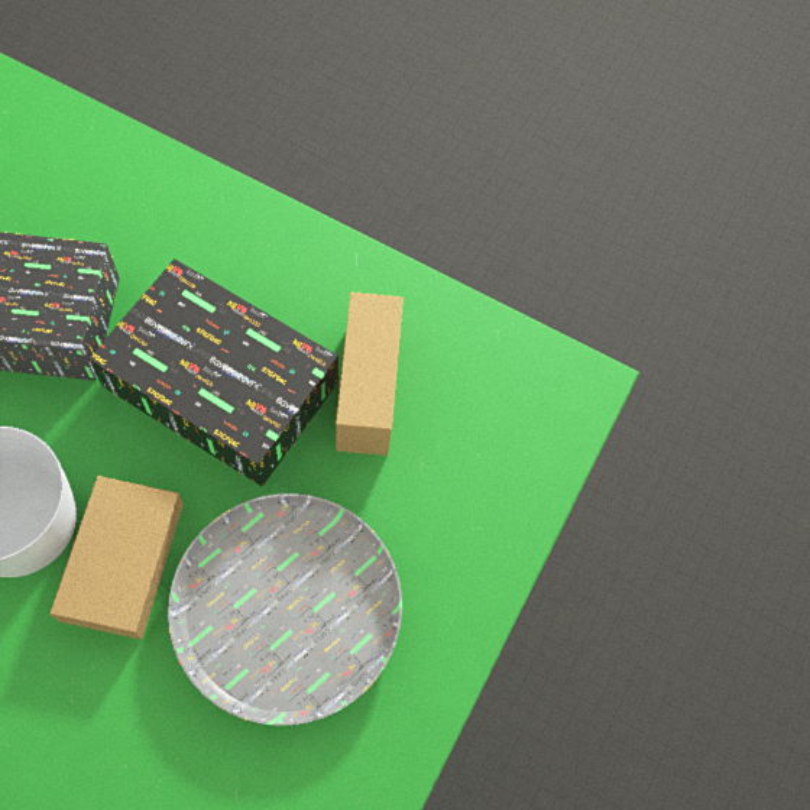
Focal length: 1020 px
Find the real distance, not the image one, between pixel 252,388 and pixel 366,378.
11.9 cm.
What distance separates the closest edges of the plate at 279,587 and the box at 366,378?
6.6 cm.
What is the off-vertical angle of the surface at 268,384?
90 degrees.
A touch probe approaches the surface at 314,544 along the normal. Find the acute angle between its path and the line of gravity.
0 degrees.
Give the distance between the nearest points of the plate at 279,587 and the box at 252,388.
2.1 cm.
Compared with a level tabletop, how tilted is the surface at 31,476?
0 degrees.
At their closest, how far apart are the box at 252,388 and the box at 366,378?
0.6 cm.
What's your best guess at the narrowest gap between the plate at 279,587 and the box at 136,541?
1.9 cm.
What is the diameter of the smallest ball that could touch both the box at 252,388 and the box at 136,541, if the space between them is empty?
6.1 cm.
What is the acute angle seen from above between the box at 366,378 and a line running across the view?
86 degrees.
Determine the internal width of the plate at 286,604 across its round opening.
22.7 cm.
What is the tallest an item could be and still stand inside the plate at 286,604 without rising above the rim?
2.3 cm.
